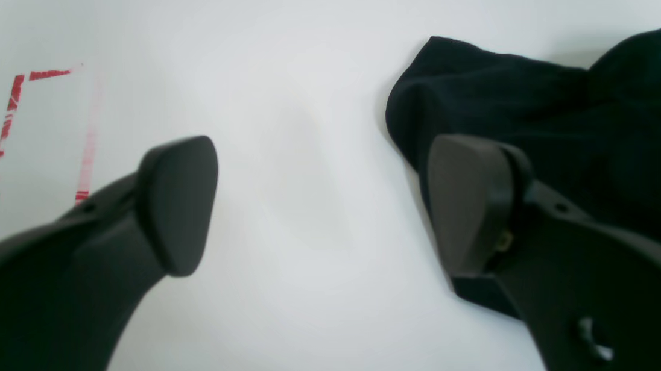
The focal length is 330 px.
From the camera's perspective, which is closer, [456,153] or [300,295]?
[456,153]

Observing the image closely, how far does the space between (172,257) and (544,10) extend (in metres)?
0.296

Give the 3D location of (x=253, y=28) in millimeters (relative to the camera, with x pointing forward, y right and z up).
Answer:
(273, -65, 133)

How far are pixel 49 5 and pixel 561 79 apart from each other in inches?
17.88

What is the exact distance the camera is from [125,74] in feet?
0.905

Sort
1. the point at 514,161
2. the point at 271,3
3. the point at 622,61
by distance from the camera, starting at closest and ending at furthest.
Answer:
1. the point at 514,161
2. the point at 622,61
3. the point at 271,3

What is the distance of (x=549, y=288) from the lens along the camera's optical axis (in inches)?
2.64

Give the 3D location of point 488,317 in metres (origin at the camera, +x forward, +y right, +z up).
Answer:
(0.187, 0.090, -0.075)

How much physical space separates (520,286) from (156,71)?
11.75 inches

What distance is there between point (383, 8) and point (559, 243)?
0.827ft

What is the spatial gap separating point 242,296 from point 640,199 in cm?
23.6

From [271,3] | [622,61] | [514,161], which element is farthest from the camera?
[271,3]

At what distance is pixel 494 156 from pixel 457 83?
0.477 feet

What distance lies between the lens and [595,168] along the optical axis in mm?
175

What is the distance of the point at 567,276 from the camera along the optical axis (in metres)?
0.063

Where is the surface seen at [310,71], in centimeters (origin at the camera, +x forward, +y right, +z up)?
(25.3, -1.6, 8.9)

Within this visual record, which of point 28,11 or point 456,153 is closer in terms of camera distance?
point 456,153

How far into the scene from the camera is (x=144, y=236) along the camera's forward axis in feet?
0.251

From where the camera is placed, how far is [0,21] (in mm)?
315

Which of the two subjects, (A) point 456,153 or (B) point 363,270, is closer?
(A) point 456,153

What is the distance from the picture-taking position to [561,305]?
0.212 ft

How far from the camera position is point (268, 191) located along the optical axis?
0.230m

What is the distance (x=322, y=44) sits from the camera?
260mm
